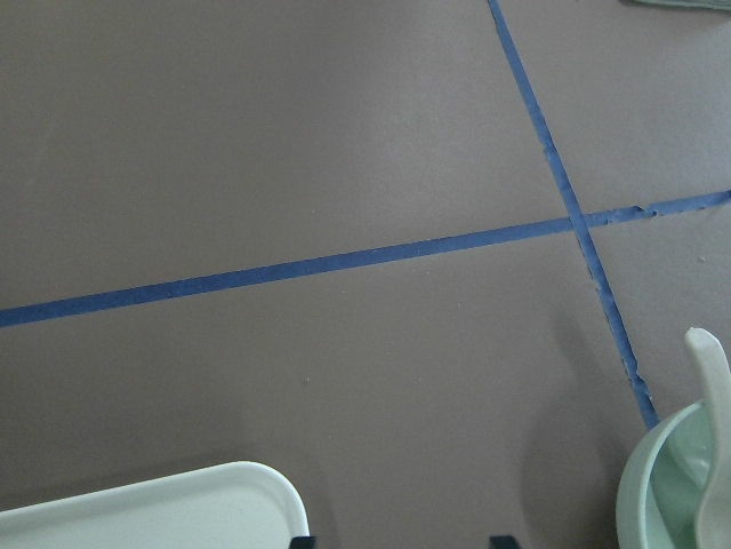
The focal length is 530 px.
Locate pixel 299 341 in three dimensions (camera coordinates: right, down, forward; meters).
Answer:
(-0.038, 0.037, 0.306)

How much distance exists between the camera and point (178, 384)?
0.289 metres

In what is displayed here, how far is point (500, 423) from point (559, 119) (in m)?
0.220

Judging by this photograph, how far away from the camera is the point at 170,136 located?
33.6cm

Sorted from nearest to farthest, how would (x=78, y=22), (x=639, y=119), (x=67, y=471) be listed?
(x=67, y=471), (x=78, y=22), (x=639, y=119)

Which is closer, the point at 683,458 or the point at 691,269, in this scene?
the point at 683,458

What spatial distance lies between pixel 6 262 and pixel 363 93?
0.243 meters

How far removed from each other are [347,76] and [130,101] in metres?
0.144

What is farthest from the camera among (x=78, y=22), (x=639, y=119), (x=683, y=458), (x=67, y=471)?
(x=639, y=119)

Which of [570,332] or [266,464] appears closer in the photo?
[266,464]

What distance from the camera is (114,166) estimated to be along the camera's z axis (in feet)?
1.065

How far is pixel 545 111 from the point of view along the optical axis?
0.383 metres

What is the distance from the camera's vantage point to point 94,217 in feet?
1.025

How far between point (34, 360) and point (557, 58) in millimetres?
401

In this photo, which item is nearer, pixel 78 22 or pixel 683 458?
pixel 683 458

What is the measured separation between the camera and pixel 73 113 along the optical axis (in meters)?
0.332

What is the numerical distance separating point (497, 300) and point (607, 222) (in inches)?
3.97

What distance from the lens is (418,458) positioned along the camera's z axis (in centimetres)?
29.4

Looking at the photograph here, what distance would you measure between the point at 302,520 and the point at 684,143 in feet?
1.208

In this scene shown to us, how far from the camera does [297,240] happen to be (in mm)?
325

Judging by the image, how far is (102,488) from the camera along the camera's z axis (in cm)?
26.8

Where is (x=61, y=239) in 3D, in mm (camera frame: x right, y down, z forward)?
(-176, -22, 306)

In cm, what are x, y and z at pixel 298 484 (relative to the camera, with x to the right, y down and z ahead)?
(-3.6, 10.9, 28.1)
